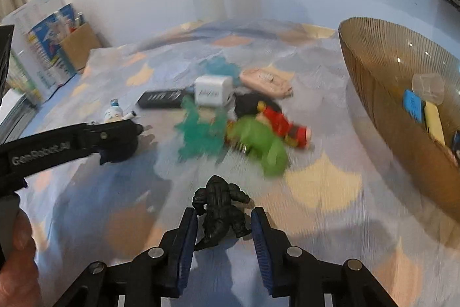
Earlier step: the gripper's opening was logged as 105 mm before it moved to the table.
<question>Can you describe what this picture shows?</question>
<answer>A black gripper reaches toward a small black figure on a patterned cloth, with a pile of colourful toys and small items behind it and a large bowl on the right.</answer>
<question>Estimate the white charger cube at pixel column 213, row 91's real width, not how big it looks in the image.</question>
<answer>about 3.8 centimeters</answer>
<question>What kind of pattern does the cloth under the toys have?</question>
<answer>Pale orange and yellow shapes on blue-grey</answer>
<question>How far away from the viewer does the black remote at pixel column 162, row 98 sit?</question>
<answer>about 20.9 centimeters</answer>
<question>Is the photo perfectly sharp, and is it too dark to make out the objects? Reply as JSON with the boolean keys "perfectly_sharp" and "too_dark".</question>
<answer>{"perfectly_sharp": false, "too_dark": false}</answer>
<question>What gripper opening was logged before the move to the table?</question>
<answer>The gripper's opening was logged as 105 mm.</answer>
